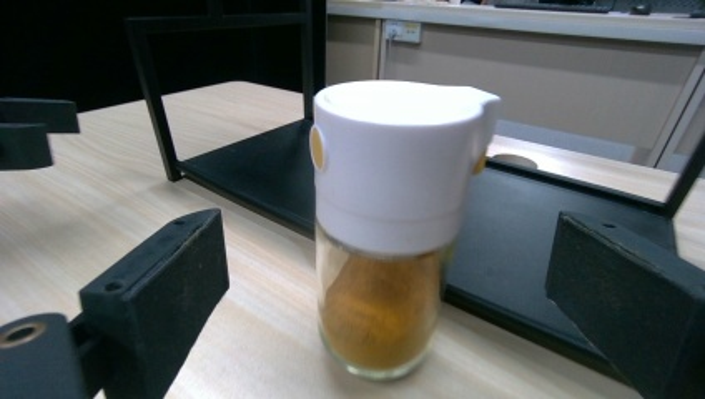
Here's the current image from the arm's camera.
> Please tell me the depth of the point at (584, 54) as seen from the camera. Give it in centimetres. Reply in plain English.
122.5 centimetres from the camera.
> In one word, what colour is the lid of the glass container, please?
White
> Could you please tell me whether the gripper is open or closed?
The gripper is open.
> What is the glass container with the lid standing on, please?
On the light wooden table
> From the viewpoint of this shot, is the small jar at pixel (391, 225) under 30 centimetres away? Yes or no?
Yes.
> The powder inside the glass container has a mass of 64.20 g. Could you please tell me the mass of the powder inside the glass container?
The powder inside the glass container has a mass of 64.20 g.
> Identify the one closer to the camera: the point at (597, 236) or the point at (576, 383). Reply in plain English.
The point at (597, 236) is closest.
